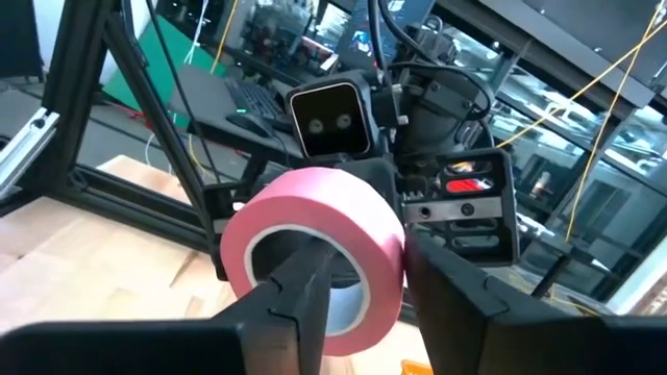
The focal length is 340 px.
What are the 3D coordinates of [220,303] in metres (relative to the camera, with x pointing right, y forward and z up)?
(-0.140, 0.390, -0.135)

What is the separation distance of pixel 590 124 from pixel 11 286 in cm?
435.3

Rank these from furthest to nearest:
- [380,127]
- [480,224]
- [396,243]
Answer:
[380,127] → [480,224] → [396,243]

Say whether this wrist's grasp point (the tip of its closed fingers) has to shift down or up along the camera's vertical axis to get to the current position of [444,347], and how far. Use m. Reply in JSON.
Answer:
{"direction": "down", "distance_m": 0.018}

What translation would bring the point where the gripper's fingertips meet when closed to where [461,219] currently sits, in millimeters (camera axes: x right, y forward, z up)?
(50, 60, 3)

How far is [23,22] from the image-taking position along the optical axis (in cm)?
219.4

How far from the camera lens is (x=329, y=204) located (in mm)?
90

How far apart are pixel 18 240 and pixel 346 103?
37.5 cm

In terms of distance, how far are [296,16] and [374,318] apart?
335.7 centimetres

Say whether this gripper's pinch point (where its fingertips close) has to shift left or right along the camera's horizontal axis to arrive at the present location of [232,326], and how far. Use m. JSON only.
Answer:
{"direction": "left", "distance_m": 0.022}

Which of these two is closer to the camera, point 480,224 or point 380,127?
point 480,224

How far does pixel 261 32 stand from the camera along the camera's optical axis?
3062 millimetres

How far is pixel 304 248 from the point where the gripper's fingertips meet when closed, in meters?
0.027

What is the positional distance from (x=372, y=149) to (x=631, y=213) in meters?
4.827

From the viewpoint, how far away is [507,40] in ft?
10.260

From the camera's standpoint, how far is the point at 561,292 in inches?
152.51

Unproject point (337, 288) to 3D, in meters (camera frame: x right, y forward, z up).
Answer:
(-0.001, 0.119, -0.036)

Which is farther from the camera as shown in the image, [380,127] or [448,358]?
[380,127]

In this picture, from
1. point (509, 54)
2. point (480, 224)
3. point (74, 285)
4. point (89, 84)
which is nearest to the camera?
point (480, 224)

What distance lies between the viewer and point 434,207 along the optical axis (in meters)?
0.171

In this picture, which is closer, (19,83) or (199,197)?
(199,197)

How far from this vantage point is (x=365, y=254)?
0.301 ft

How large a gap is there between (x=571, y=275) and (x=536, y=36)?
287.3 cm

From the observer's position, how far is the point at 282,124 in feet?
3.353

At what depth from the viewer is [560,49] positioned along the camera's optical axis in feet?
10.031

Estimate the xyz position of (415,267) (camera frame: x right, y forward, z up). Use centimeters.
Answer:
(2.0, 9.3, -2.2)

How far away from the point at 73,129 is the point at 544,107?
13.111 ft
